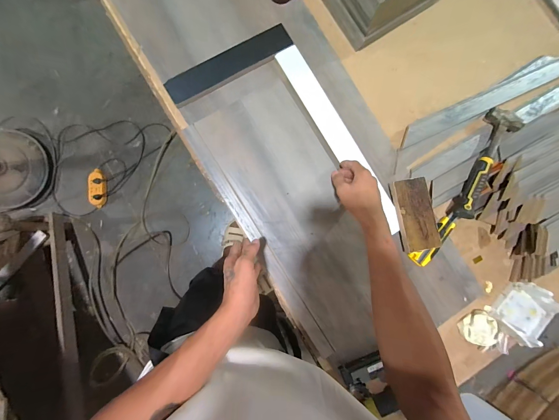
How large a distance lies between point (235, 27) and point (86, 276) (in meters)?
1.353

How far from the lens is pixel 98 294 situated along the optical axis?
4.014 ft

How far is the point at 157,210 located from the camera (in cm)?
130.1

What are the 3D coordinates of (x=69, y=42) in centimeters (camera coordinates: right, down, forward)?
(-111.0, -88.3, 130.2)

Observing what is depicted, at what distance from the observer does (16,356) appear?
101.5 centimetres

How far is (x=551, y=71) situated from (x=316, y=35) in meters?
0.569

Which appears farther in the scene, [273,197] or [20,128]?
[20,128]

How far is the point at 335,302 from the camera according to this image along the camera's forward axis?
1.642 feet

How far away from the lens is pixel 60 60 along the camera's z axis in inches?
50.07

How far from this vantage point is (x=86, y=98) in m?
1.273

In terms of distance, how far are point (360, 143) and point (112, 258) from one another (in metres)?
1.298

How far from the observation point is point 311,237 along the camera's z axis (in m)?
0.503

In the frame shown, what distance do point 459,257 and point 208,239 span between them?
3.629ft

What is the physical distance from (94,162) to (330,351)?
1.429 metres

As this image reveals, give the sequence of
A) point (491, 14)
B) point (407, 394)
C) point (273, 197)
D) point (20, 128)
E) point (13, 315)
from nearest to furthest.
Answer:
point (407, 394), point (273, 197), point (491, 14), point (13, 315), point (20, 128)

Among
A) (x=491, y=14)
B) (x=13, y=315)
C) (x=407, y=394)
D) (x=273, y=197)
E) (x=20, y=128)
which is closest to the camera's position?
(x=407, y=394)

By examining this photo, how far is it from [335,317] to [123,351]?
1.230m

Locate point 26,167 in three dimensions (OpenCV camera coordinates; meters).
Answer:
(-1.210, -0.204, 1.179)

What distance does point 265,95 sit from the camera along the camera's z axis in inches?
20.59

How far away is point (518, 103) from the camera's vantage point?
0.585m

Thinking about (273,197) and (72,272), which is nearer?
(273,197)

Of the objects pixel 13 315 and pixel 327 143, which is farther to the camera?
pixel 13 315

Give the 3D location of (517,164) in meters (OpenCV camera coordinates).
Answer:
(0.511, -0.097, 0.528)
